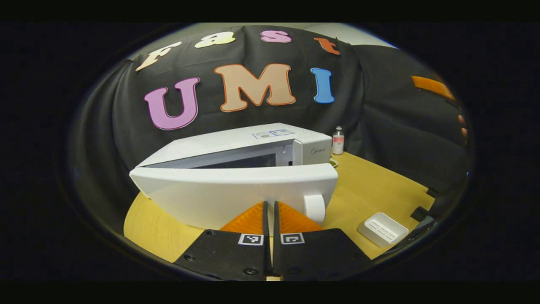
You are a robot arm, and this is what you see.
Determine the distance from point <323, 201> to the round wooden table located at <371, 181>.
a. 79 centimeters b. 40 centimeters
b. 40 centimeters

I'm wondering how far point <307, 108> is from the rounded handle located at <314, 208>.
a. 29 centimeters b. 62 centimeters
b. 62 centimeters

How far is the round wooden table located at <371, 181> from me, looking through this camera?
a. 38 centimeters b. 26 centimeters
a. 38 centimeters

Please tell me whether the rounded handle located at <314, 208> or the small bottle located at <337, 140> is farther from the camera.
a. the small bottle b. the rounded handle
a. the small bottle

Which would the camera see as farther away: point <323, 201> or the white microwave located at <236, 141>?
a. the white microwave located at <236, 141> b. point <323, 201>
a. the white microwave located at <236, 141>

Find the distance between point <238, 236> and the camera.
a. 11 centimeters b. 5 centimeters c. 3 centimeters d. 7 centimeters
d. 7 centimeters

